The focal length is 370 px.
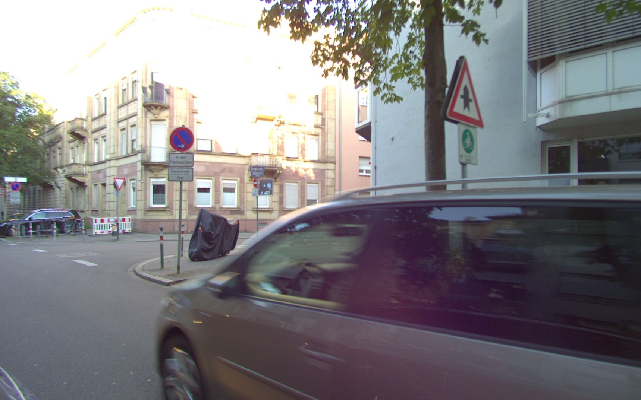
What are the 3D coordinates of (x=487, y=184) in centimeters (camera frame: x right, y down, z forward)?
(69, -6, 154)

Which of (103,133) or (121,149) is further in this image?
(103,133)

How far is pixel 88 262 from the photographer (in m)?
10.6

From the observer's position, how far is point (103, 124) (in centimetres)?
2829

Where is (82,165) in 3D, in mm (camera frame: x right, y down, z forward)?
(-19153, -2721, 29693)

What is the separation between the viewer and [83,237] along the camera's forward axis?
21.8 m

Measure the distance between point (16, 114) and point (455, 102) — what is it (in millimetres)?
38715

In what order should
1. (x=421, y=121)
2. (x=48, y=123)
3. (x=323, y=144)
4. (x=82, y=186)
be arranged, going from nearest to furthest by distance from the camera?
(x=421, y=121) < (x=323, y=144) < (x=82, y=186) < (x=48, y=123)

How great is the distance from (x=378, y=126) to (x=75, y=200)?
103 ft

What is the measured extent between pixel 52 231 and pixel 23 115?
55.5ft

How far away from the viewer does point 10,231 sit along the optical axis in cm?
2074

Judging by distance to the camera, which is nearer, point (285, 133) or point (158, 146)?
point (158, 146)

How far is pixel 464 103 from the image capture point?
4029 millimetres

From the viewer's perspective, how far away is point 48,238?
826 inches

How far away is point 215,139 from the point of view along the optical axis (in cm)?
2448

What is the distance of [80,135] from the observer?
97.6ft

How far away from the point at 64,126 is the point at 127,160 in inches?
585

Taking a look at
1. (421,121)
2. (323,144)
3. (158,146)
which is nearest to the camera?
(421,121)

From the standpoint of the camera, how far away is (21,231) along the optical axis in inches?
838

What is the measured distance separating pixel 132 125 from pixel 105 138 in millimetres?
4809

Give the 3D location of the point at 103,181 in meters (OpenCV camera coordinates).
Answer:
(-16.51, -1.35, 28.01)

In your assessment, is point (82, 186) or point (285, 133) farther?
point (82, 186)

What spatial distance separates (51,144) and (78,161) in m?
9.69
